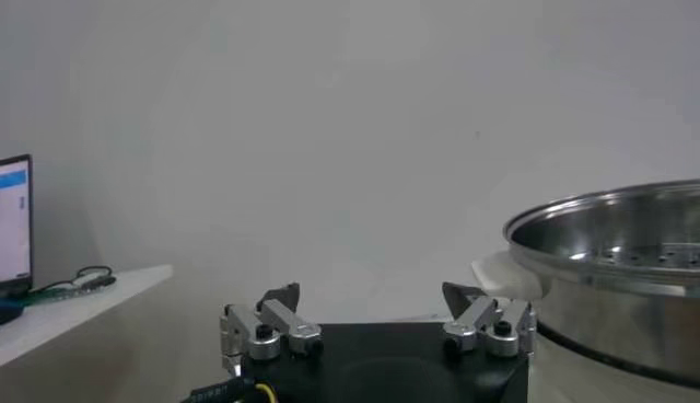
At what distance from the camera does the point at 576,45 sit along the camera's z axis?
0.597 m

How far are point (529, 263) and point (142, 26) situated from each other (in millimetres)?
772

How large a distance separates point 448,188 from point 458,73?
0.201 metres

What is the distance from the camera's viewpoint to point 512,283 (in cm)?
29.7

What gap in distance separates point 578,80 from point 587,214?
0.305 meters

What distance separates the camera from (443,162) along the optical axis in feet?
2.132

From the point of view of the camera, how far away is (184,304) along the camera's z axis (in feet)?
2.459

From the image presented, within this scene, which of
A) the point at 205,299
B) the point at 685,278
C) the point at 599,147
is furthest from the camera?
the point at 205,299

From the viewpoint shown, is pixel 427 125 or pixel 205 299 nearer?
pixel 427 125

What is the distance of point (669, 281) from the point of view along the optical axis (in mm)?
206

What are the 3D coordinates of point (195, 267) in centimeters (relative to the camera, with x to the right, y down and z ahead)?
(-31.6, 12.3, 73.5)

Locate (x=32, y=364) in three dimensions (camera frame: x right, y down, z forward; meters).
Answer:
(-0.724, 0.356, 0.815)

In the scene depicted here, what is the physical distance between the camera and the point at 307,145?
2.211ft

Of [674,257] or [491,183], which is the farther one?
[491,183]

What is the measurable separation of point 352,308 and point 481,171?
354 mm

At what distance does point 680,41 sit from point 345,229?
63.2 centimetres

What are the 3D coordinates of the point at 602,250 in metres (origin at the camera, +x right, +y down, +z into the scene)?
(0.294, 0.050, 0.418)

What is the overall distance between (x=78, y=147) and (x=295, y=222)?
1.565 feet

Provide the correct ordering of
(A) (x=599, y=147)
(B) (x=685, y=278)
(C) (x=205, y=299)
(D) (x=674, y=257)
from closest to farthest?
(B) (x=685, y=278) → (D) (x=674, y=257) → (A) (x=599, y=147) → (C) (x=205, y=299)

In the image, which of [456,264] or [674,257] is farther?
[456,264]

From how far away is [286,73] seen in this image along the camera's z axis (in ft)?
2.169

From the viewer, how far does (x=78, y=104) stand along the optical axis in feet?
2.356

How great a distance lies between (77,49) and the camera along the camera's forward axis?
0.704 metres
